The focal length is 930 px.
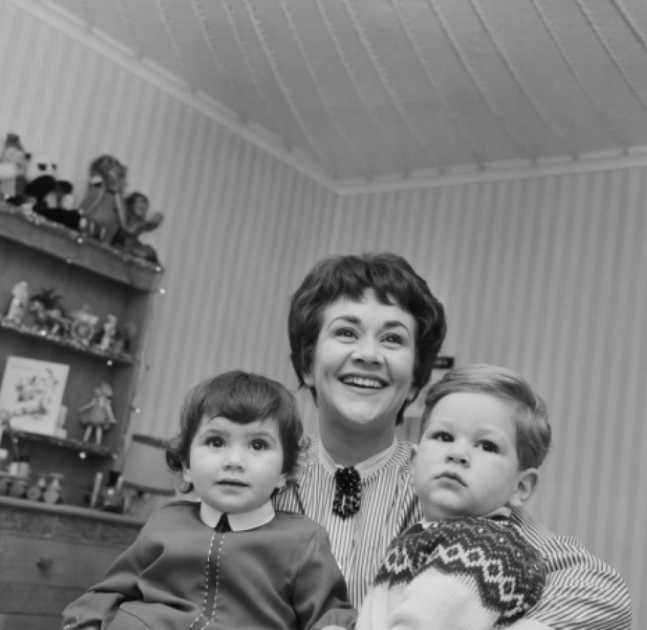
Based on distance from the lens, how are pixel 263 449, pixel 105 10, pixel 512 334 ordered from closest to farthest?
pixel 263 449
pixel 105 10
pixel 512 334

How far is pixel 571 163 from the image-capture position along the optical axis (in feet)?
19.5

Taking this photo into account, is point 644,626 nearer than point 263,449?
No

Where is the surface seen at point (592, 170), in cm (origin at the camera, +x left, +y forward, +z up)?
(-170, 587, 91)

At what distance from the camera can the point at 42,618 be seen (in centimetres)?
397

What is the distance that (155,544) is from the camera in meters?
1.61

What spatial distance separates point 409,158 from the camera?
6395mm

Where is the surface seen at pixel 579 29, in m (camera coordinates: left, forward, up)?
(-1.24, 4.51, 1.38)

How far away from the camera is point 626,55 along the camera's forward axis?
463 cm

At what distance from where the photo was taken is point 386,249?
6648mm

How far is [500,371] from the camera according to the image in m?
1.50

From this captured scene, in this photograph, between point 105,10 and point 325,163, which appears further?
point 325,163

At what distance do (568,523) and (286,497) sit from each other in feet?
13.3

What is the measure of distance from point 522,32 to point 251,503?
3632 mm

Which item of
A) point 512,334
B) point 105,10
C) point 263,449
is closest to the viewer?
point 263,449

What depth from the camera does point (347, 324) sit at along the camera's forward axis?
70.4 inches

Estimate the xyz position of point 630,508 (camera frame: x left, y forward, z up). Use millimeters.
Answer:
(-1726, 5272, -1088)

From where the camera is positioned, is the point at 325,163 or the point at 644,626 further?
the point at 325,163

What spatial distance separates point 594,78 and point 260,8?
1785 millimetres

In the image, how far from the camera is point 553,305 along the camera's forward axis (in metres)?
5.86

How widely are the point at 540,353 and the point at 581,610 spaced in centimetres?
464

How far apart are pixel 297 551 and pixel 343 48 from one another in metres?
3.91

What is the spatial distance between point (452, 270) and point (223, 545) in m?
4.91
